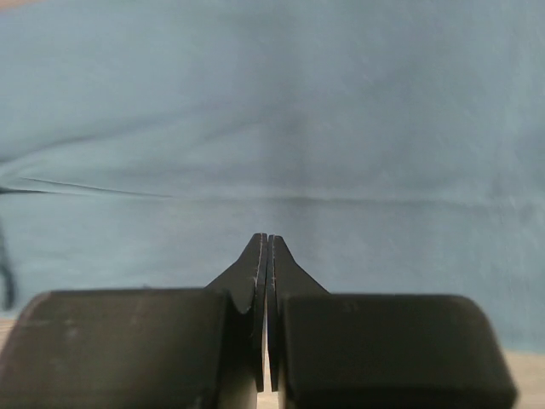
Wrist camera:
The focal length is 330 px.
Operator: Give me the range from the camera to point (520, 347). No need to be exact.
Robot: About 19 centimetres
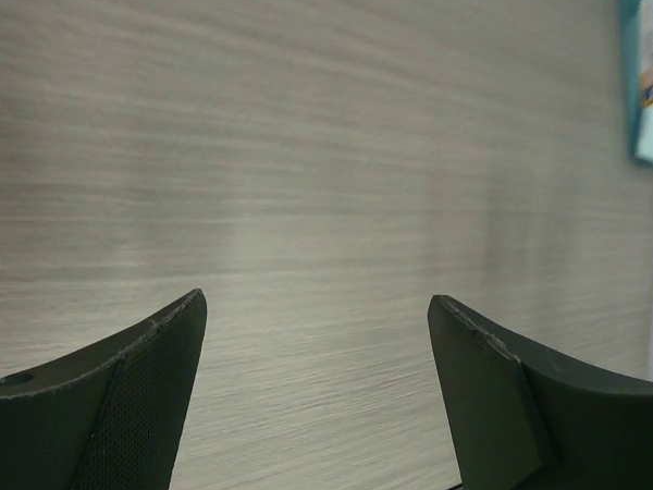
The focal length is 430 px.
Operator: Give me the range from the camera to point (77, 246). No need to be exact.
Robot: About 24 centimetres
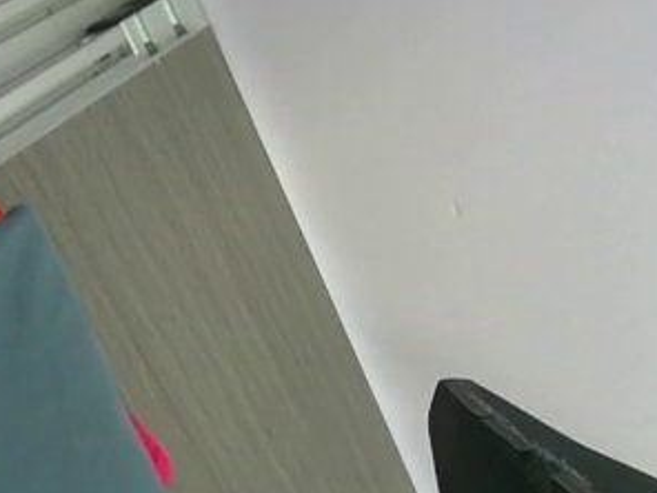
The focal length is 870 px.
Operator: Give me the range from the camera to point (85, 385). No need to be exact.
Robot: About 30 centimetres
